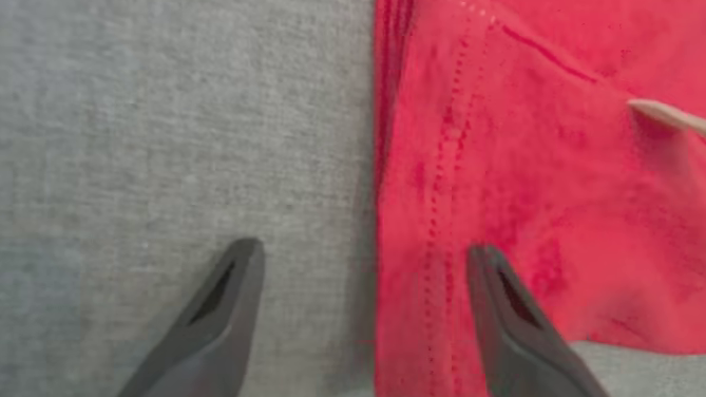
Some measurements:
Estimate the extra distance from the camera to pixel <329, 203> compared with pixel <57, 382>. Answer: 1 inch
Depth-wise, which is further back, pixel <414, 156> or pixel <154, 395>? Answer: pixel <414, 156>
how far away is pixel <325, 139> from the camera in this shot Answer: 4 inches
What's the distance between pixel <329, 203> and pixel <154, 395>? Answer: 2 inches
